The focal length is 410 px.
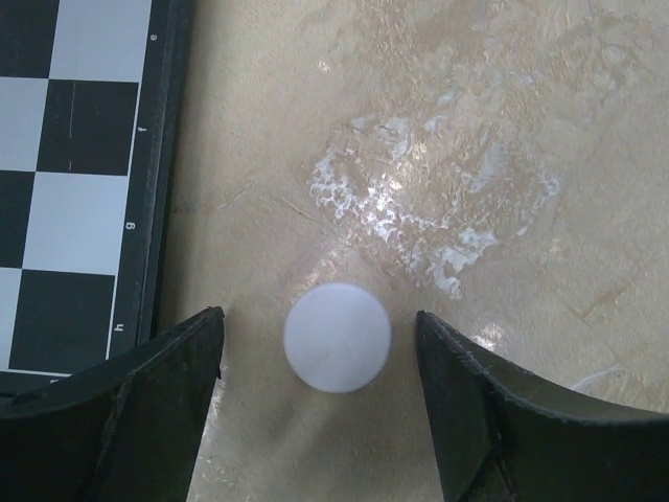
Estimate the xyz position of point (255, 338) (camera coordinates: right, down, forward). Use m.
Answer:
(-0.033, 0.032, 0.156)

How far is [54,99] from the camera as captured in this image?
0.491ft

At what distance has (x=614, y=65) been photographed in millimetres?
158

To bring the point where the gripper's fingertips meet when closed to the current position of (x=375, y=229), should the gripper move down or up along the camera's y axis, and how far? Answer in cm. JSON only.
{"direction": "up", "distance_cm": 3.4}

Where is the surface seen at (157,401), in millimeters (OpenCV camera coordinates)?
(-44, 35, 96)

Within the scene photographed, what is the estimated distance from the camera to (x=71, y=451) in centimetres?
6.5

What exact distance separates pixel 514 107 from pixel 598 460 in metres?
0.142

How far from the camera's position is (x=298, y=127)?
0.164m

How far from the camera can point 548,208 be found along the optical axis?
0.154 metres

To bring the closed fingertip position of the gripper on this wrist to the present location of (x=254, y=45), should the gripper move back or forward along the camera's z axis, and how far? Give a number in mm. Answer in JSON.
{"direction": "forward", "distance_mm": 21}

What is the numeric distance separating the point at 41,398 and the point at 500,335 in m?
0.137

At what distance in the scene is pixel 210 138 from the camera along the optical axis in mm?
166

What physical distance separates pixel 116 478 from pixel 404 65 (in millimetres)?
162

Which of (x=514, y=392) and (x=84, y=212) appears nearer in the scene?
(x=514, y=392)

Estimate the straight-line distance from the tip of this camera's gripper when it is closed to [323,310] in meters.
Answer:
0.005

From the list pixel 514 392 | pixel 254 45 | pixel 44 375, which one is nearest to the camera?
pixel 514 392

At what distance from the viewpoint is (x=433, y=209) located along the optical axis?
0.514 feet

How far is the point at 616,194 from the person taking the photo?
0.501 feet

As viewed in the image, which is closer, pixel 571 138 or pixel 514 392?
pixel 514 392

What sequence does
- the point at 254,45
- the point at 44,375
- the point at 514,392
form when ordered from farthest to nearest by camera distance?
the point at 254,45 > the point at 44,375 > the point at 514,392

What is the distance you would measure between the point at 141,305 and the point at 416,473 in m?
0.115

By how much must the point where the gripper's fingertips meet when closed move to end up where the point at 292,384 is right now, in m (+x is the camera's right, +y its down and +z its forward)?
(-0.010, 0.025, 0.005)

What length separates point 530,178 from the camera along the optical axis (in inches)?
6.12

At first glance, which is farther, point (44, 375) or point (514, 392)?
point (44, 375)

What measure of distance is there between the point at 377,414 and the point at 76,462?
0.342ft

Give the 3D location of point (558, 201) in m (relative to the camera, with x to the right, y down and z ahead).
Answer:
(0.083, -0.020, 0.154)

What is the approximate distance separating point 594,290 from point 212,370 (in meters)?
0.140
